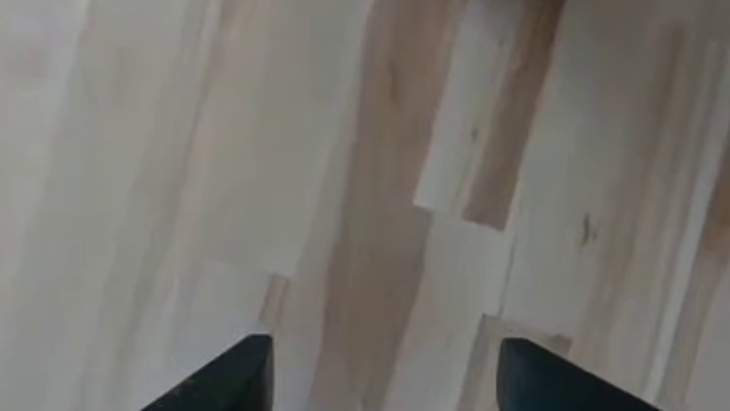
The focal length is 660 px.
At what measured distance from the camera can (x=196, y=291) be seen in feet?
1.027

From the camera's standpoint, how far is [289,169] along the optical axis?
0.318 meters

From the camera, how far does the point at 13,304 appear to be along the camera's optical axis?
1.029 ft

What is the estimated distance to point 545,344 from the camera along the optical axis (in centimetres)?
30.9

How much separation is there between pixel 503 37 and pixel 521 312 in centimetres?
13.1

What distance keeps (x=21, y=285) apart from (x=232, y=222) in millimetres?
110

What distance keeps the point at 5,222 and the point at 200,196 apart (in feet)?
0.325

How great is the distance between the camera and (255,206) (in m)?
0.317

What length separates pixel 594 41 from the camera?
32.2cm

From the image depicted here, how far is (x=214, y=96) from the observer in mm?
322

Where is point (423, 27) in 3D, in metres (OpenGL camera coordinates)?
(0.028, 0.085, -0.324)

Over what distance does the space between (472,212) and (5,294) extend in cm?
23.2

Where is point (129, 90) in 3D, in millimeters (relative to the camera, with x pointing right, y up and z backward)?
(-116, 56, -323)

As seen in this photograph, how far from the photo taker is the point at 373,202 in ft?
1.037

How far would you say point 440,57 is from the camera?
32.2 centimetres

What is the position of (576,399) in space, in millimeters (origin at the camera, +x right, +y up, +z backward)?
(26, -24, -80)

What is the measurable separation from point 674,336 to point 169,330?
239mm
